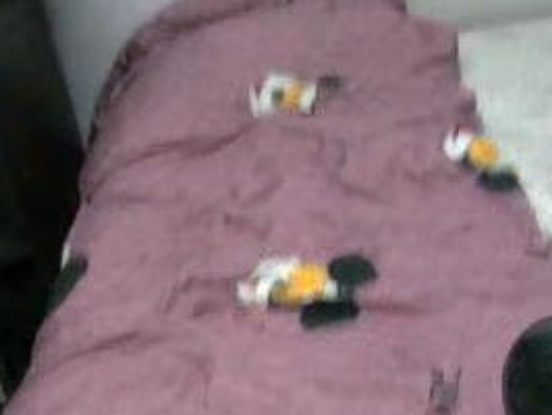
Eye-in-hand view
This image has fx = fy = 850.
Camera-to-spot at (x=135, y=308) range, in meters?
=> 0.795
Could you check which is nearer to the camera, the spot at (x=256, y=391) or the spot at (x=279, y=241)?
=> spot at (x=256, y=391)
Camera distance of the spot at (x=482, y=274), in meters?
=> 0.759
camera to the spot at (x=505, y=65) distance pls
[meters]
=> 1.263
Can you tell if the spot at (x=264, y=258) is more than 2m away from the camera?
=> no
i need the depth for the spot at (x=239, y=212)
[meters]
=> 0.922
